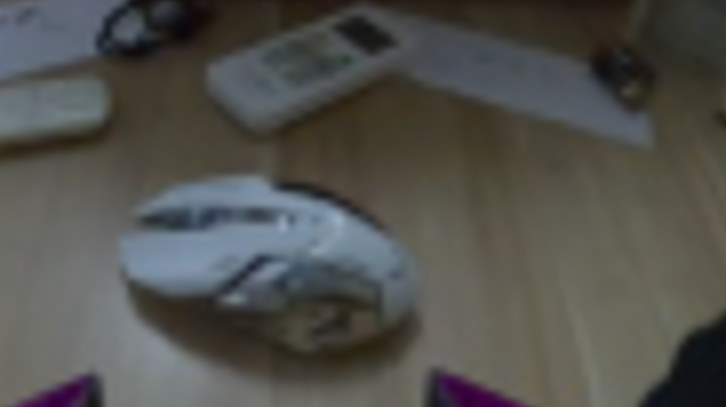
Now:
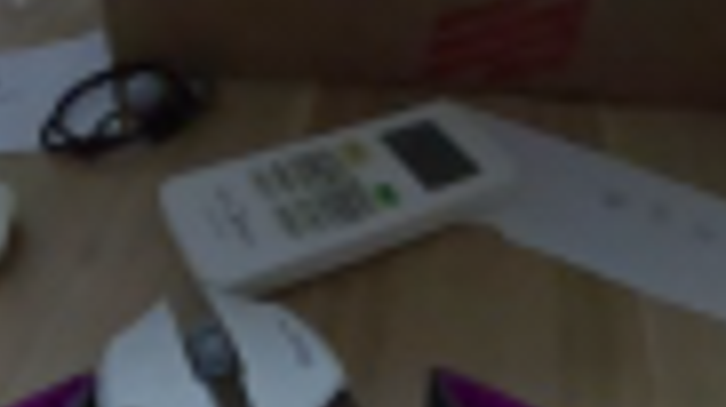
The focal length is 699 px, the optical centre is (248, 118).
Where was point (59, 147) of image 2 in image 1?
[113, 52]
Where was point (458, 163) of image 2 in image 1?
[383, 40]
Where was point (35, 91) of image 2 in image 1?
[78, 20]
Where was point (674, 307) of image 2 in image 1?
[533, 117]
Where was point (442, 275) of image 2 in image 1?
[385, 104]
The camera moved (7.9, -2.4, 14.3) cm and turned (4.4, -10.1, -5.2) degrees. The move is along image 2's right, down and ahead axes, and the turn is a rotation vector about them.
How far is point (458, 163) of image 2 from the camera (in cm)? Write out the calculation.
Match in image 1: (383, 40)
Lens distortion: small
With the camera's turn undone = (383, 40) rotated by (-4.4, 10.1, 5.2) degrees = (520, 110)
Disparity in x = 520 - 458 = 62 px
Pixels from centre = 520 - 248 = 272 px
Depth = (focal length · move right - pixels from centre · move ahead) / disparity = (699 · 7.9 - 272 · 14.3) / 62 = (5522.1 - 3889.6) / 62 = 1632.5 / 62 = 26.3 cm
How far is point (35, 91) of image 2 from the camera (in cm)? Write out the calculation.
Match in image 1: (78, 20)
Lens distortion: small
With the camera's turn undone = (78, 20) rotated by (-4.4, 10.1, 5.2) degrees = (212, 67)
Disparity in x = 212 - 35 = 177 px
Pixels from centre = 212 - 248 = -36 px
Depth = (focal length · move right - pixels from centre · move ahead) / disparity = (699 · 7.9 - (-36) · 14.3) / 177 = (5522.1 - (-514.8)) / 177 = 6036.9 / 177 = 34.1 cm
